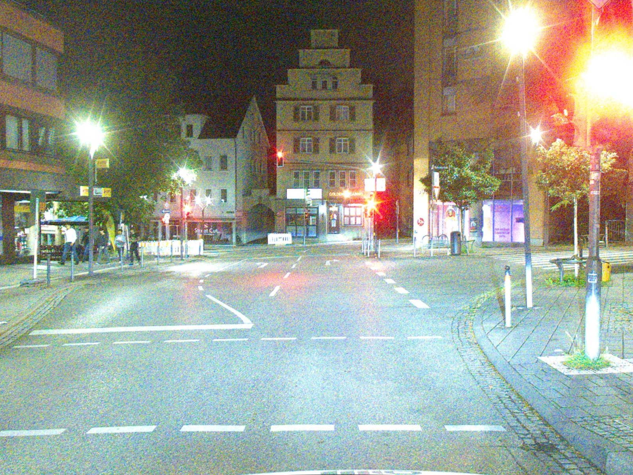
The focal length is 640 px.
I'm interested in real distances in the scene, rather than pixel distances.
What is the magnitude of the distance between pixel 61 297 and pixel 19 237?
1380 centimetres

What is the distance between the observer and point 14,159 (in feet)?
88.7

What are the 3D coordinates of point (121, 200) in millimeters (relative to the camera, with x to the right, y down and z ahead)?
(-10897, -2000, 36074)

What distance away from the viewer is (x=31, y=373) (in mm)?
7286

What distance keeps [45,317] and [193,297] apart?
370 cm

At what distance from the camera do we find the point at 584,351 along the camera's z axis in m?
7.13

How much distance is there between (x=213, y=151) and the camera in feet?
203

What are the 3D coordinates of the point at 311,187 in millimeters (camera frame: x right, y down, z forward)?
(-504, -4636, 62511)

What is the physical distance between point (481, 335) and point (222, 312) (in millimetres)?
5305

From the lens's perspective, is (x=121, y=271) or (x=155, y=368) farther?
(x=121, y=271)

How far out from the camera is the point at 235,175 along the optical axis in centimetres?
6144

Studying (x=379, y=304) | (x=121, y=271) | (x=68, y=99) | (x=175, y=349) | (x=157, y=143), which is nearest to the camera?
(x=175, y=349)

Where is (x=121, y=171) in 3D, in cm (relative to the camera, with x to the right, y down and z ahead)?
(-1006, -326, 3337)

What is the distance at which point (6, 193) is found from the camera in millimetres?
23457

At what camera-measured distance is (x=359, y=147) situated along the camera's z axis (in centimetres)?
6202

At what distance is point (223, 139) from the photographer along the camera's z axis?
6095cm

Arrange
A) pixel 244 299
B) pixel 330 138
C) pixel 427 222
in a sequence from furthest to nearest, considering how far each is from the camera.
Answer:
1. pixel 330 138
2. pixel 427 222
3. pixel 244 299

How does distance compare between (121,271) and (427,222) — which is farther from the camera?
(427,222)

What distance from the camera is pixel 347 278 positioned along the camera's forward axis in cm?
2074

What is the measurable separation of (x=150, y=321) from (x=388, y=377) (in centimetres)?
595

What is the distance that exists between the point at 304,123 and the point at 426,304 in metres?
50.9

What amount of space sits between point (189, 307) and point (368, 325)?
4548mm
